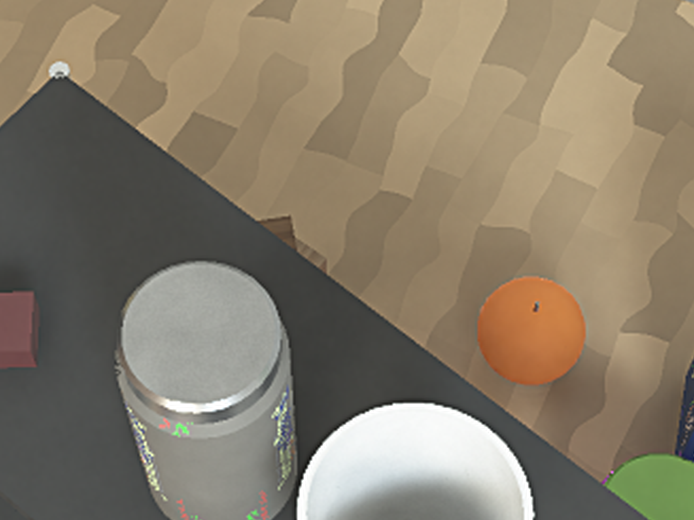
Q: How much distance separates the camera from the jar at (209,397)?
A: The jar at (209,397) lies at roughly 605 millimetres from the camera.
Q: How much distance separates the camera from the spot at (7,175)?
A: The spot at (7,175) lies at roughly 799 millimetres from the camera.
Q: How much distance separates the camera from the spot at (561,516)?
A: The spot at (561,516) lies at roughly 732 millimetres from the camera.
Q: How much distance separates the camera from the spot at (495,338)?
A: The spot at (495,338) lies at roughly 1076 millimetres from the camera.
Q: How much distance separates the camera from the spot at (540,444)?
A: The spot at (540,444) lies at roughly 745 millimetres from the camera.
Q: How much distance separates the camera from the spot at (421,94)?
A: The spot at (421,94) lies at roughly 1204 millimetres from the camera.
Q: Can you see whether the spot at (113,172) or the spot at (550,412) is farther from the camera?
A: Of the two, the spot at (113,172) and the spot at (550,412), the farther is the spot at (550,412).
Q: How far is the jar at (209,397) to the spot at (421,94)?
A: Measured point to point, the jar at (209,397) and the spot at (421,94) are 626 millimetres apart.
